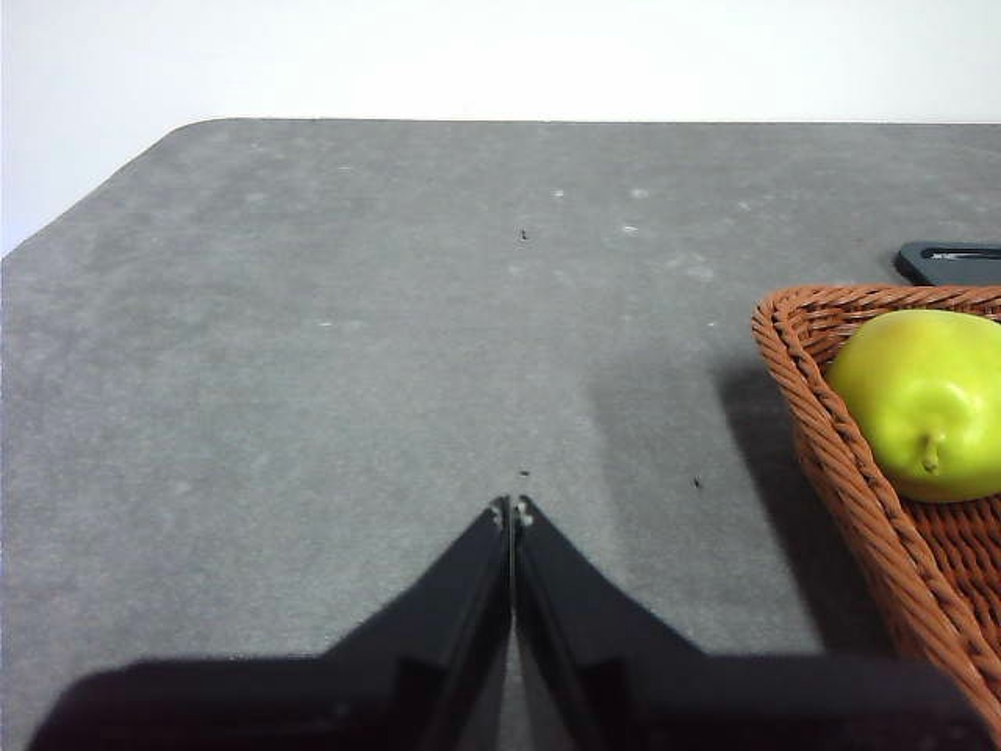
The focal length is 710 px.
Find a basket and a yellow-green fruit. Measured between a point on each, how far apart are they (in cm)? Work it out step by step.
Basket: at (828, 454), depth ≈ 22.8 cm
Yellow-green fruit: at (926, 398), depth ≈ 23.7 cm
Gap across the image ≈ 4.1 cm
Depth gap = 23.7 - 22.8 = 0.9 cm
Total distance = √(gap across the image² + depth gap²) = √(4.1² + 0.9²) = 4.2 cm
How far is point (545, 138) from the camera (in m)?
0.684
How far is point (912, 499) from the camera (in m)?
0.269
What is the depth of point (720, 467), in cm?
31.1
